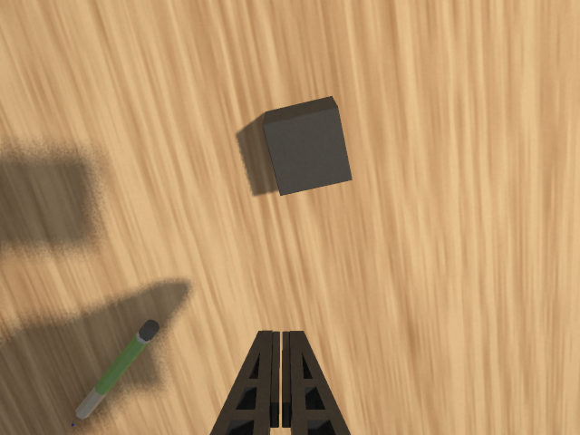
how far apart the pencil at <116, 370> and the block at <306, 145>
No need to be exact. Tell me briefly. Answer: Close to 18 cm.
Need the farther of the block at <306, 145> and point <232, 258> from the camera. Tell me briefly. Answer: Point <232, 258> lies farther out.
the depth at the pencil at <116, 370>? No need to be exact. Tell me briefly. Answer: The camera is 29 cm from the pencil at <116, 370>.
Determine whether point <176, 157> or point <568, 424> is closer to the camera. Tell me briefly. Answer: Point <176, 157> is in front.
